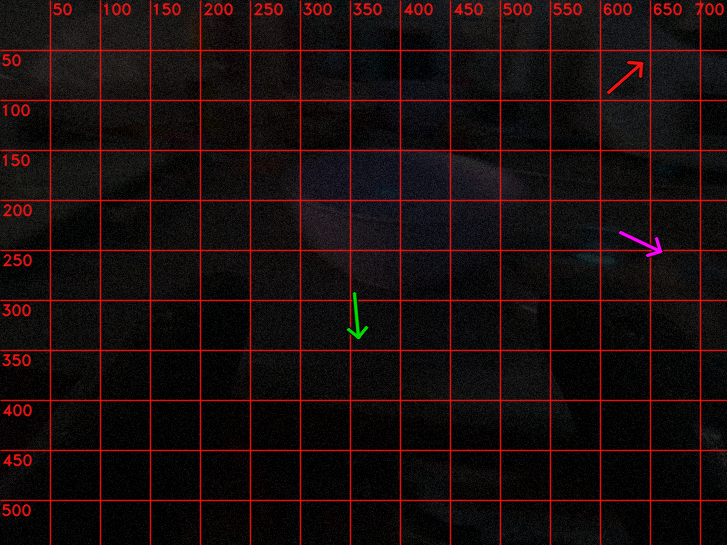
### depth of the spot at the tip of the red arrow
53.4 cm.

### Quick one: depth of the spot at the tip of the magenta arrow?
28.0 cm.

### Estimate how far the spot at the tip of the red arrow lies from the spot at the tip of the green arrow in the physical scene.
51.5 cm.

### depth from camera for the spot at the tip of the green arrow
24.9 cm.

